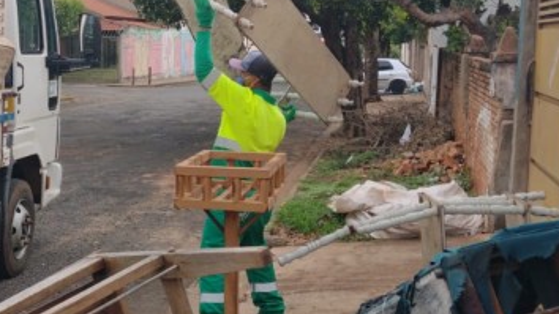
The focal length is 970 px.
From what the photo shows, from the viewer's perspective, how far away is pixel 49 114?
8594 mm

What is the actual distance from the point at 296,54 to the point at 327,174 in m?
6.48

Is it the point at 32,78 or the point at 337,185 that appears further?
the point at 337,185

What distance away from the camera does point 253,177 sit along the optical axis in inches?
216

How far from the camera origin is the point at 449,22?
13965mm

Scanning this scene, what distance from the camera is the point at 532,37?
905 cm

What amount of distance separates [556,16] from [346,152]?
287 inches

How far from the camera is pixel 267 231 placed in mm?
9661

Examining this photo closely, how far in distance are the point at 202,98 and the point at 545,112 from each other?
73.6 feet

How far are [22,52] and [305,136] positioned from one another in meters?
11.6

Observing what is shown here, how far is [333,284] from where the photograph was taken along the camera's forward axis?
7736mm

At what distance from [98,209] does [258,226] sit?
5.23 meters

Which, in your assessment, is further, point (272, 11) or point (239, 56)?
point (239, 56)

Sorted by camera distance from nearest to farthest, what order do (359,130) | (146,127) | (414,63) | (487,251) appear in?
1. (487,251)
2. (359,130)
3. (146,127)
4. (414,63)

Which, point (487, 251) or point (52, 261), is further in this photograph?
point (52, 261)

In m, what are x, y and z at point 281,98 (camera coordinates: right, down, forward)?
(0.01, -0.45, 7.57)

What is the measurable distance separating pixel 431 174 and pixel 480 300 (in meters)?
8.81

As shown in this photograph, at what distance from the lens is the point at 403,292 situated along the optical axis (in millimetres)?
4202

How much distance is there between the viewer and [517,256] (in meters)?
3.79

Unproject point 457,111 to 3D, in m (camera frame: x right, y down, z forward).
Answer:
(2.55, -0.66, 14.72)

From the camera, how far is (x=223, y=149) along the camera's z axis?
21.1 feet

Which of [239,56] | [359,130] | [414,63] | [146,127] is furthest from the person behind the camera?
[414,63]

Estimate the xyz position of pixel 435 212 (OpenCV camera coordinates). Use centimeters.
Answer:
(89, 32, 582)
